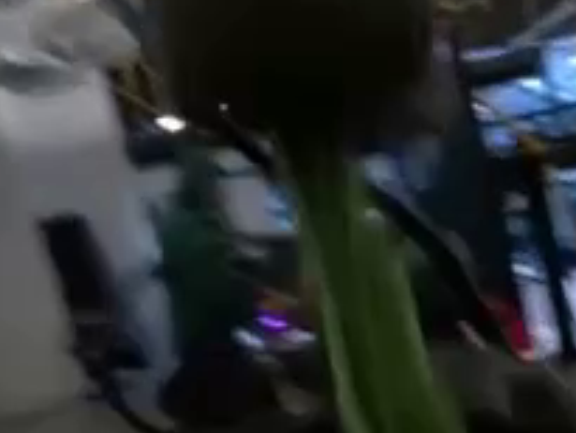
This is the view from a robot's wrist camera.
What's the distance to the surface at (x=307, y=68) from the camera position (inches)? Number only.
5.5
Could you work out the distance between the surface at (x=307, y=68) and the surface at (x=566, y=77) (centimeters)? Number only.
573.0
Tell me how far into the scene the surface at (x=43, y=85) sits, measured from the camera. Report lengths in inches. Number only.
227.9
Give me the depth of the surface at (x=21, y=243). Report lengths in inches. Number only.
227.8
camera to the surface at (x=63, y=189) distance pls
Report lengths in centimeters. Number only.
578.6
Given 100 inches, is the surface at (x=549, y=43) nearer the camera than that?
no
